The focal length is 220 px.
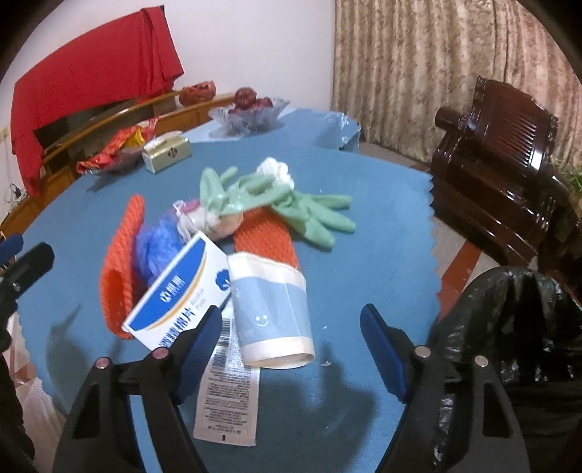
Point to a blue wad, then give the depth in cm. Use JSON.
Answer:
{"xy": [156, 247], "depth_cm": 18.5}

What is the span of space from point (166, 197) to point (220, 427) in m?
0.387

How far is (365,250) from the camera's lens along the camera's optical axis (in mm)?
253

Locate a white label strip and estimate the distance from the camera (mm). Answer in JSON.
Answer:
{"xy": [227, 393], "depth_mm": 140}

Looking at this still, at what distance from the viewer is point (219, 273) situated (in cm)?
17.8

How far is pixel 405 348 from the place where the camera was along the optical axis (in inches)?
2.81

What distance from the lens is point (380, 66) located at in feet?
4.855

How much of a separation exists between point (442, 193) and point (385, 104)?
1.302 m

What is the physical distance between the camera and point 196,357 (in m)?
0.073

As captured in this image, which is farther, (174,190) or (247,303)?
(174,190)

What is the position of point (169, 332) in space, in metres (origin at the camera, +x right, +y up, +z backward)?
(-0.094, -0.065, -0.146)

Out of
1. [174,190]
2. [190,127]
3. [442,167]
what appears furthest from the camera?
[190,127]

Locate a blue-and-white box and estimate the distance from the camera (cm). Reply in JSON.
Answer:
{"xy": [182, 291], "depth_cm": 15.9}

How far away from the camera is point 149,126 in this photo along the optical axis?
553 mm

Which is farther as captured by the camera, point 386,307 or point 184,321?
point 386,307

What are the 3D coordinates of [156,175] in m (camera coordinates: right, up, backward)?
(-0.333, 0.180, -0.463)

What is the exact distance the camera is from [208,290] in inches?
6.71

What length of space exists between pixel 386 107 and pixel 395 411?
2350mm

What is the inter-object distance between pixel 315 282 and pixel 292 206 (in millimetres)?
111

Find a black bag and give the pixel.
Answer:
(517, 328)

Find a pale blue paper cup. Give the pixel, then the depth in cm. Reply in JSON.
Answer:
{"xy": [271, 309], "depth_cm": 14.2}

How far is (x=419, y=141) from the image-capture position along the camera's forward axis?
1.665m
